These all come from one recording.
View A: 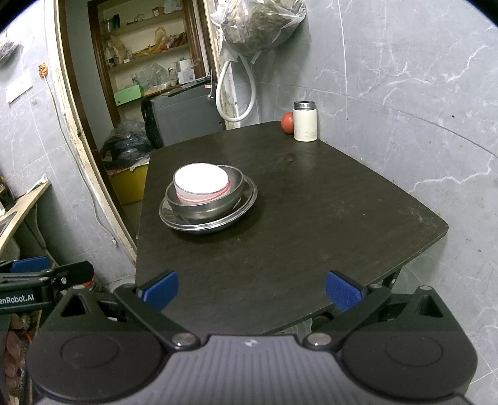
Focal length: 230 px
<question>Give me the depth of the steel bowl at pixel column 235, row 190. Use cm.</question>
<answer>about 34.4 cm</answer>
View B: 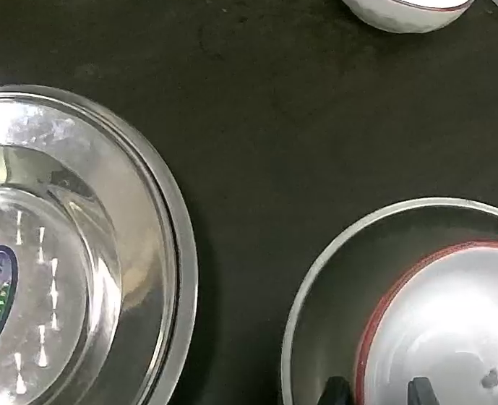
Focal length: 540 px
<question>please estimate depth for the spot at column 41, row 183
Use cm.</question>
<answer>about 20.9 cm</answer>
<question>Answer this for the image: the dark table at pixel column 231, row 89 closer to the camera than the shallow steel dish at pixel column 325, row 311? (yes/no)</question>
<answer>no</answer>
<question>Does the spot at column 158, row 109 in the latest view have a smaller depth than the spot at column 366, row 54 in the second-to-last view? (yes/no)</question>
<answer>yes</answer>
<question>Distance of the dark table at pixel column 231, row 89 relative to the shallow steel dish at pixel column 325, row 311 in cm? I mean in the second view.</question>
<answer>about 13.8 cm</answer>
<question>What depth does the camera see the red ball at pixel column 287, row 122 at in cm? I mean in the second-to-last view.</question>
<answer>about 63.3 cm</answer>
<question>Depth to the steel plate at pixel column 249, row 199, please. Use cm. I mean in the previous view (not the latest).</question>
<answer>about 36.1 cm</answer>
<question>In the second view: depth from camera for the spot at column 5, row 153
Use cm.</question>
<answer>about 20.9 cm</answer>
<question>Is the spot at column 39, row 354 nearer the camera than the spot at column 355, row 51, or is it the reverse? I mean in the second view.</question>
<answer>the spot at column 39, row 354</answer>
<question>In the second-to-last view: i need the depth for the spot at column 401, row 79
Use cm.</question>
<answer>about 27.9 cm</answer>
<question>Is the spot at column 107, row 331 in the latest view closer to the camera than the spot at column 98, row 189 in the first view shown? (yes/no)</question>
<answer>yes</answer>
